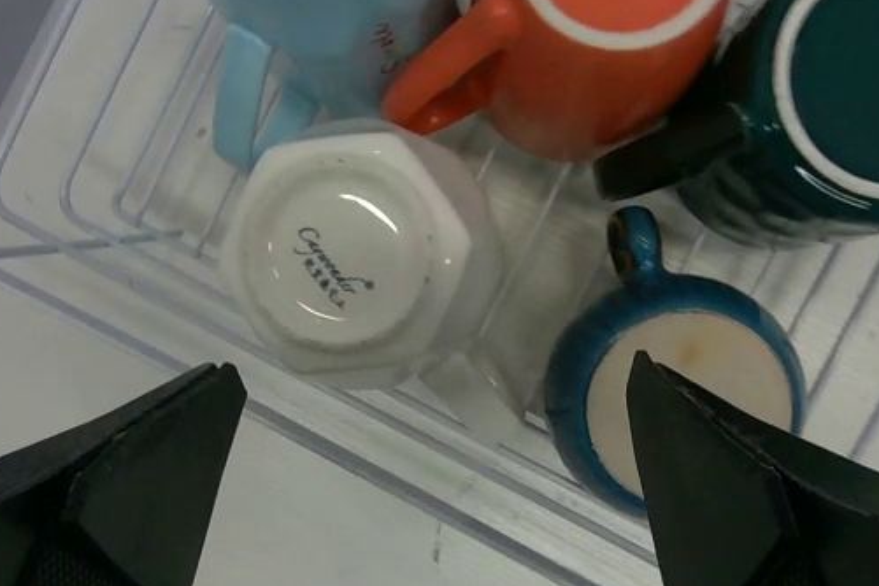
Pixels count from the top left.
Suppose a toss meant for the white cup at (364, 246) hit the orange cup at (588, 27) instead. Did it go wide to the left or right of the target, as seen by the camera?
right
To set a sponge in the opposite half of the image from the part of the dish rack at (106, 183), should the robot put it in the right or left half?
right
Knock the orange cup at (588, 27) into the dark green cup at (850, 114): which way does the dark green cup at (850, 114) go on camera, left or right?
right
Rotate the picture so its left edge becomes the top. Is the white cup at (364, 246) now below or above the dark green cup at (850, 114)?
above
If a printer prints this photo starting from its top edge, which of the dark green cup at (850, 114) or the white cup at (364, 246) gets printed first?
the dark green cup
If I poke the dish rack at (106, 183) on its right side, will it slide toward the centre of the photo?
no
